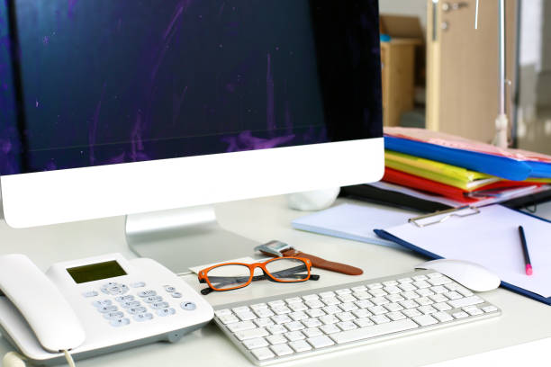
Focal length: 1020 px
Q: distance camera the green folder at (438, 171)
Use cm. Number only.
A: 144
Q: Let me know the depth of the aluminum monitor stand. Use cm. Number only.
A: 130
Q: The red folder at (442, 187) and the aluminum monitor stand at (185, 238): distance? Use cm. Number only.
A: 38
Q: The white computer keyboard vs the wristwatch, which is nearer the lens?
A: white computer keyboard
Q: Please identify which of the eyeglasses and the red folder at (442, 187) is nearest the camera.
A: eyeglasses
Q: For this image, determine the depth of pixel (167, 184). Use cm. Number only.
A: 116
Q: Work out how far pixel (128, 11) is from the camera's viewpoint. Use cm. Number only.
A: 113
